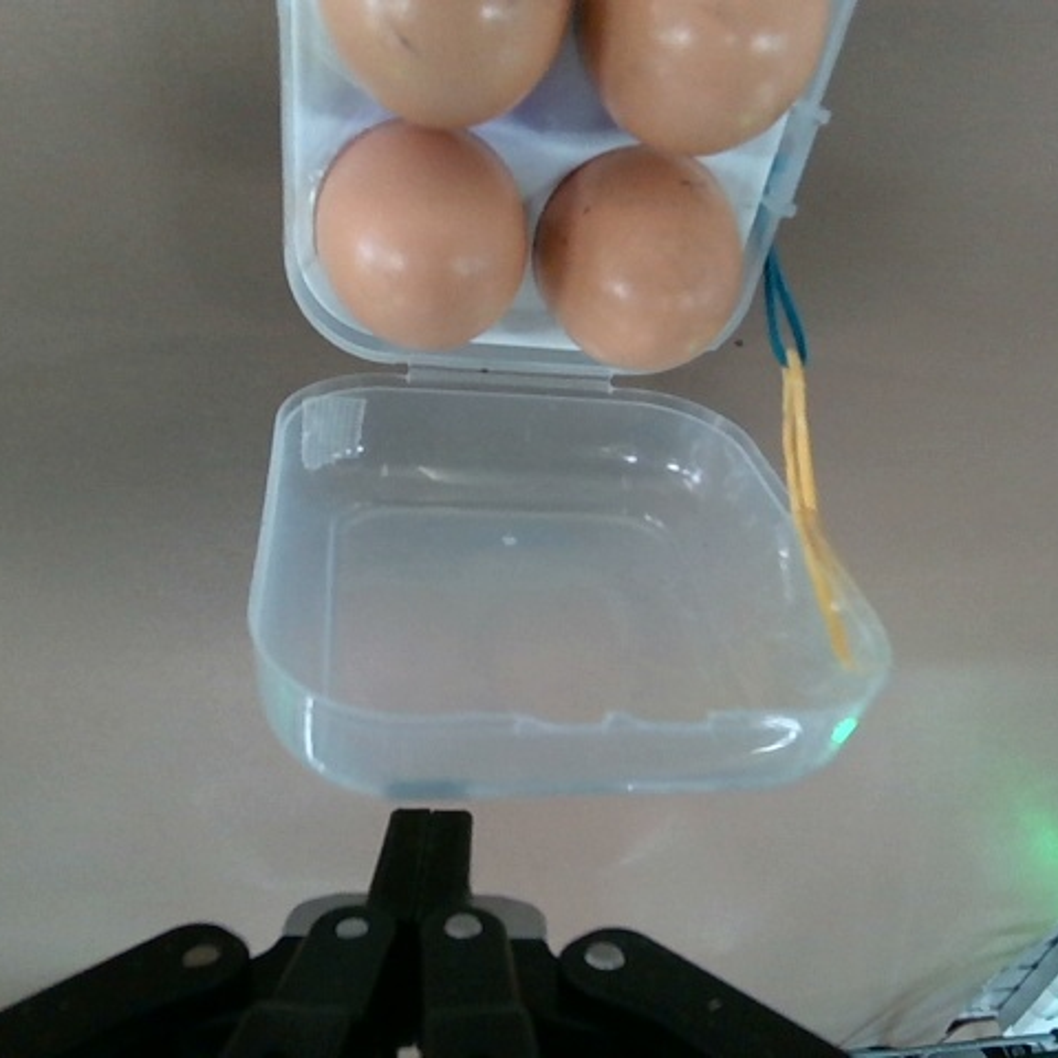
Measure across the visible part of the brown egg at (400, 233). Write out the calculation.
Real span ≈ 4.2 cm
Opposite edges: (314, 220), (528, 253)
Span in pixels = √((528 − 314)² + (253 − 220)²) = 217 px
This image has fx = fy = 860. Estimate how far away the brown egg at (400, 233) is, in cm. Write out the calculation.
Distance from the camera = focal length × real span / span in pixels = 860 × 4.2 / 217 = 16.6 cm
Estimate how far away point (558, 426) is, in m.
0.221
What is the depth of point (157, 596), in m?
0.283
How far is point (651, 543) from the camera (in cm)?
24.4
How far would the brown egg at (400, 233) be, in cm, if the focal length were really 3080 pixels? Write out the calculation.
Distance from the camera = focal length × real span / span in pixels = 3080 × 4.2 / 217 = 59.6 cm
